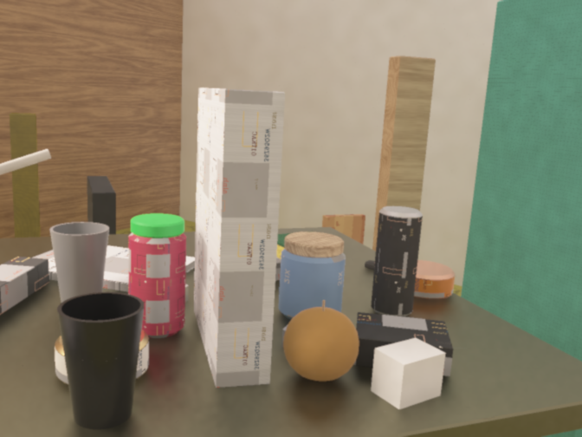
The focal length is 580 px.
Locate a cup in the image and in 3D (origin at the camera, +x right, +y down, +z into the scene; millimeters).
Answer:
(101,355), at (-144, 105, 441)

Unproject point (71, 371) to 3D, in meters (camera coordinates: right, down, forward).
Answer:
(-0.171, 0.119, 0.450)

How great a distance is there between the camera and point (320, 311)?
1.825ft

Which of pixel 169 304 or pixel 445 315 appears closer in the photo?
pixel 169 304

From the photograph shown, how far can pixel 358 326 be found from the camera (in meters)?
0.622

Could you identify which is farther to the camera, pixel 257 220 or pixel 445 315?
pixel 445 315

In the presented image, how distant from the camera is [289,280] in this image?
69.6 cm

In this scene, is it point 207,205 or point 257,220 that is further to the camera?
point 207,205

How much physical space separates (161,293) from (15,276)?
0.710 feet

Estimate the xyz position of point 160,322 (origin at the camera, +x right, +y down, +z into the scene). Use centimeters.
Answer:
(-14.0, 11.1, 62.5)

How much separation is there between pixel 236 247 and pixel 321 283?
200 mm

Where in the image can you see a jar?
(311,272)

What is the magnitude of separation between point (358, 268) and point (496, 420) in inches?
17.27

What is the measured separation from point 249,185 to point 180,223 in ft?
0.493

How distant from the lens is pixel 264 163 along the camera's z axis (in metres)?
0.502

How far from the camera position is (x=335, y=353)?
0.532 m

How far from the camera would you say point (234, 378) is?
53.9 cm

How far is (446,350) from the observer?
583mm

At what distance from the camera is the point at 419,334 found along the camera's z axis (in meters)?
0.611

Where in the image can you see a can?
[396, 260]
